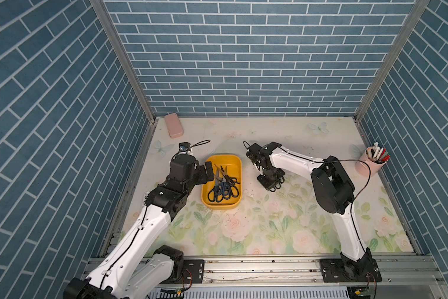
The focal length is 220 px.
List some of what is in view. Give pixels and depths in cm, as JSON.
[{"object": "aluminium base rail", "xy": [231, 273], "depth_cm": 76.3}, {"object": "pink pencil case", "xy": [174, 126], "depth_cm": 116.9}]
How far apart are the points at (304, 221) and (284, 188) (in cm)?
15.5
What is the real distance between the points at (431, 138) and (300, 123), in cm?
57.8
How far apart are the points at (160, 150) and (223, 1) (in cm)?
72.9
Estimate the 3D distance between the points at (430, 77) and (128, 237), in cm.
106.2
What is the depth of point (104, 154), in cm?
85.4
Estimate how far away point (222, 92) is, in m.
1.15
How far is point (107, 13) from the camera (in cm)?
83.5
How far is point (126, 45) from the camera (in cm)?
94.3
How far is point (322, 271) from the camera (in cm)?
74.7
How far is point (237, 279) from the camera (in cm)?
74.1
